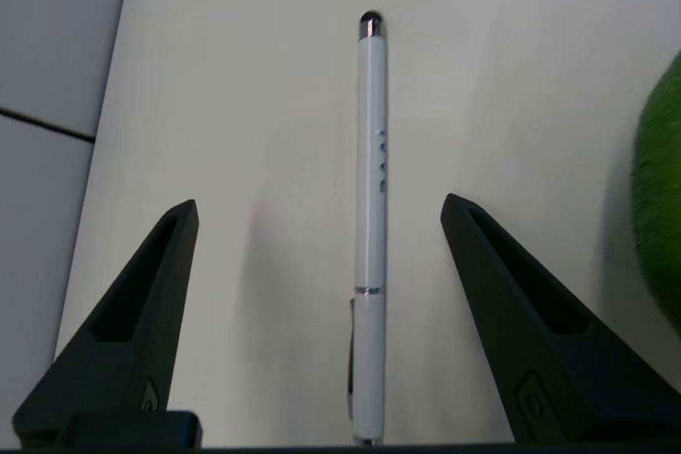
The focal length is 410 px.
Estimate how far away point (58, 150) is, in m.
0.186
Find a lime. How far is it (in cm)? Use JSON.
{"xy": [667, 205], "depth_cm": 6.9}
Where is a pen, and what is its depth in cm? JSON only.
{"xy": [371, 205], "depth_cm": 13.7}
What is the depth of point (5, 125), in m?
0.165
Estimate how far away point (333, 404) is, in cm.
13.8
